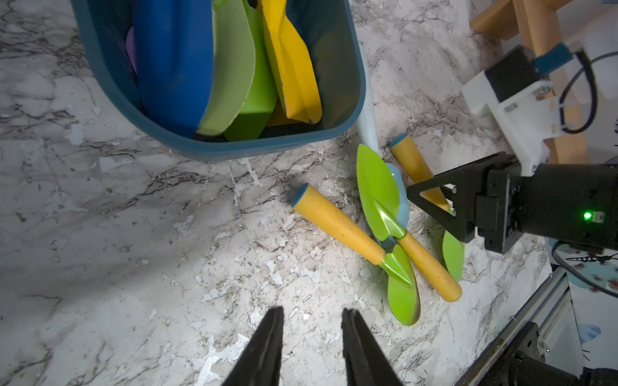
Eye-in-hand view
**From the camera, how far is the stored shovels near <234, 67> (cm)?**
13.9 centimetres

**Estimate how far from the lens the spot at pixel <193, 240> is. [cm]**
16.6 centimetres

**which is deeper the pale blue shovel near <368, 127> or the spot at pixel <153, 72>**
The pale blue shovel near <368, 127>

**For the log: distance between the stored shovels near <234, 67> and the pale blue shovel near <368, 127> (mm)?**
151 millimetres

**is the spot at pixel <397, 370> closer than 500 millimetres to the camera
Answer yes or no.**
Yes

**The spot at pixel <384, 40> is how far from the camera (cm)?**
29.2 centimetres

